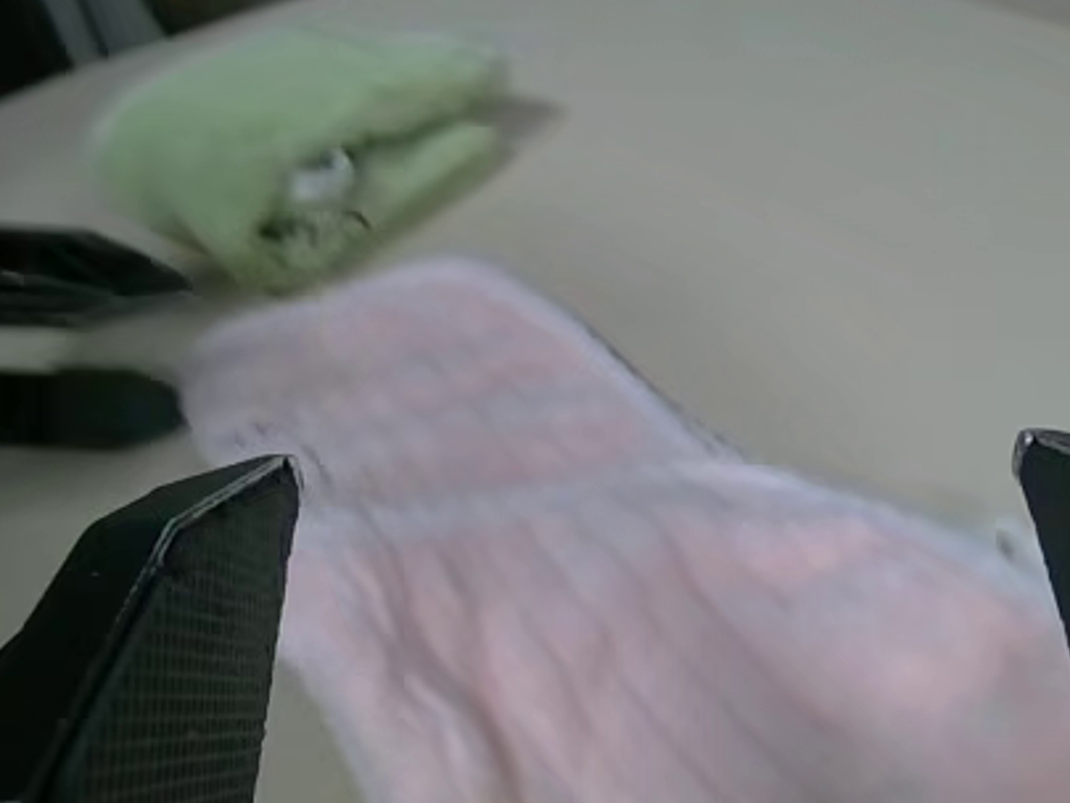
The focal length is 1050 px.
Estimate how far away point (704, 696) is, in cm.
23.3
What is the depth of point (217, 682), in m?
0.078
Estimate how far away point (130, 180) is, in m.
0.413
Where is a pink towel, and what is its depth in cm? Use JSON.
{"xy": [722, 751], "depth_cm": 22.2}
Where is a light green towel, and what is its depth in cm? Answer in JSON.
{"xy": [289, 146], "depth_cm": 38.8}
